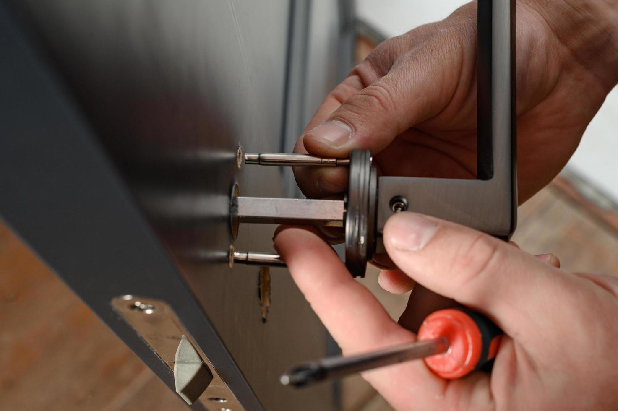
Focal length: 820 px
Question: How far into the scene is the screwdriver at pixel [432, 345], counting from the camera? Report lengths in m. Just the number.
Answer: 0.316

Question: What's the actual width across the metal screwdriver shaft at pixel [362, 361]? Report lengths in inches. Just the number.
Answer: 0.2

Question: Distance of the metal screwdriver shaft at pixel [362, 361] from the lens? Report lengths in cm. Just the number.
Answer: 27.5

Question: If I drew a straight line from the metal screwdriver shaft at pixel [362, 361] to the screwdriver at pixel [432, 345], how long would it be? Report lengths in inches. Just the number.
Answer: 2.0

